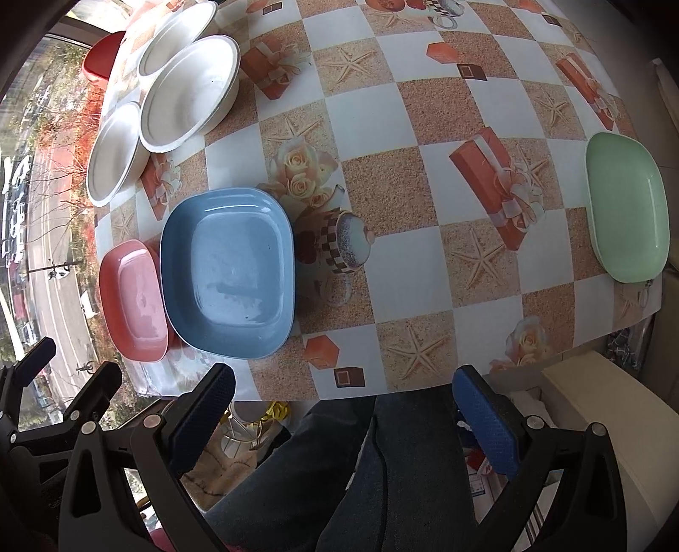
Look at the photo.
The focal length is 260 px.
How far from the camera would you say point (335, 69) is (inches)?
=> 6.6
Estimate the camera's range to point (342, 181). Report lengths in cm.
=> 18.7
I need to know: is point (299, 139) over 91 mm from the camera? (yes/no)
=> Yes
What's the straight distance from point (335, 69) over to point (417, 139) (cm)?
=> 9.9
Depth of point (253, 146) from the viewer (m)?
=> 0.192
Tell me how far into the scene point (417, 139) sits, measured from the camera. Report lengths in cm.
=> 17.1
